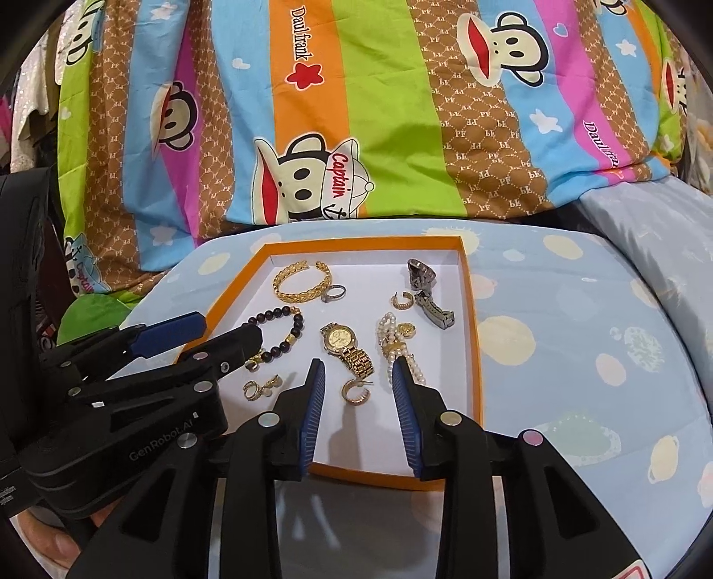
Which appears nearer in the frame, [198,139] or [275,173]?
[275,173]

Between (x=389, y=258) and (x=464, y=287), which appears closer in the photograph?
(x=464, y=287)

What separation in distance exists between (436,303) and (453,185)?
0.262m

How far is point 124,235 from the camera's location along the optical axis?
17.02 inches

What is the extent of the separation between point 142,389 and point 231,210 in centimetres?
46.4

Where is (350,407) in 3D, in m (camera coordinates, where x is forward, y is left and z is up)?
(0.162, 0.004, -0.067)

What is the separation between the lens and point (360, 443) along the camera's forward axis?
142mm

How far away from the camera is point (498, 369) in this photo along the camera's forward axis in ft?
0.530

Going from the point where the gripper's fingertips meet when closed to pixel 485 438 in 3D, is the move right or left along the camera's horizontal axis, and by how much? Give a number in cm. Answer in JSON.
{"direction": "right", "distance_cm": 3.5}

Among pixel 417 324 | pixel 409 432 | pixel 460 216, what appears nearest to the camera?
pixel 409 432

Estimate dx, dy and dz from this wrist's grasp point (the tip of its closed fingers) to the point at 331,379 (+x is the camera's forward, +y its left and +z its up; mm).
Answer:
(52, 19, -18)

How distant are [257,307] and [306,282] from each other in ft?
0.178

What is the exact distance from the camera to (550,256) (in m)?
0.239

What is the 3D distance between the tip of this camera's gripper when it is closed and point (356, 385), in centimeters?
4.9

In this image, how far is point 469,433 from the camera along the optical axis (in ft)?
0.224

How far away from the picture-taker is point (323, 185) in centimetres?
41.7

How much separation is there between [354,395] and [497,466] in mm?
116

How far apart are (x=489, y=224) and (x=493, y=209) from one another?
84mm

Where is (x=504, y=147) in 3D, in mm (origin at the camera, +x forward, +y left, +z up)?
(349, -236, 245)

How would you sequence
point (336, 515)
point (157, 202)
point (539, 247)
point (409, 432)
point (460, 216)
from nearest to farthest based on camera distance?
point (409, 432) → point (336, 515) → point (539, 247) → point (460, 216) → point (157, 202)

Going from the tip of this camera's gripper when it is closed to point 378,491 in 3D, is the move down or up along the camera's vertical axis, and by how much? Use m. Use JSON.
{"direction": "down", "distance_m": 0.064}

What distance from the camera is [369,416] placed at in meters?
0.155

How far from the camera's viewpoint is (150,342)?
130mm

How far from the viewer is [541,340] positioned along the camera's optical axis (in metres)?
0.169

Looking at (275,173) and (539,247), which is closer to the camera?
(539,247)

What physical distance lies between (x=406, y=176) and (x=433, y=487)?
1.364ft

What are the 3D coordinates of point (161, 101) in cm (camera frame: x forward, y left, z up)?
(35.0, 41.4, 41.7)
